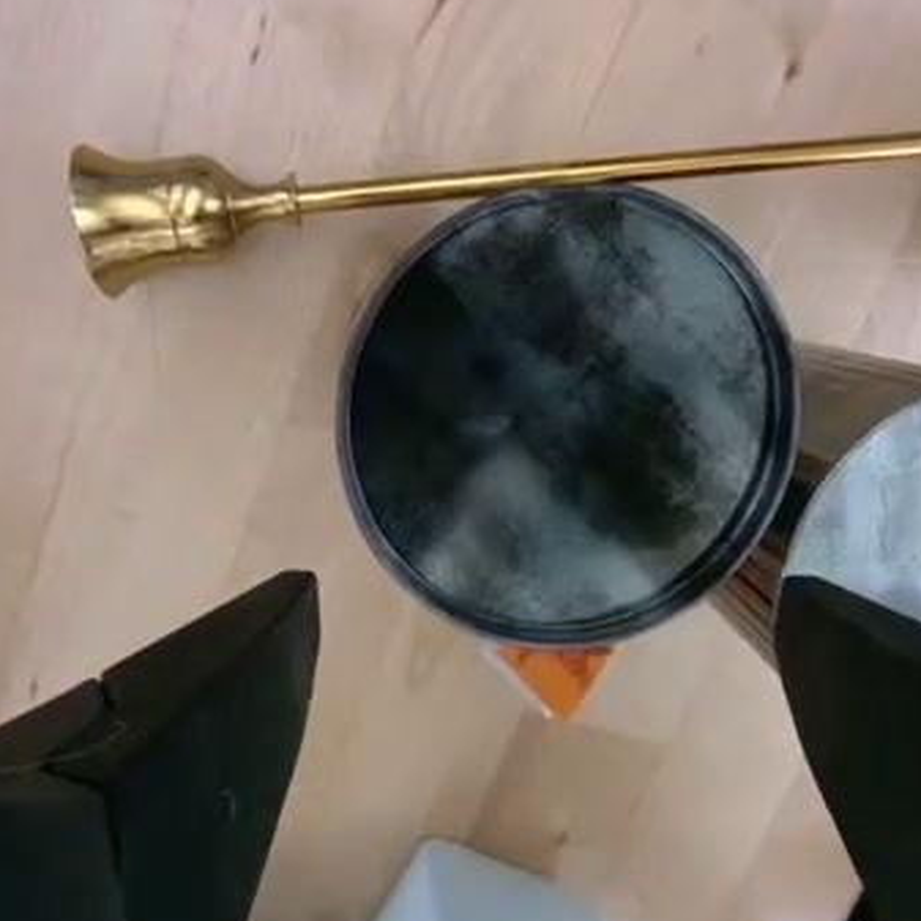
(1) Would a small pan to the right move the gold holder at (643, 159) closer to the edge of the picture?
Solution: no
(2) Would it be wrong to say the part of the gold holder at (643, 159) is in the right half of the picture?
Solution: no
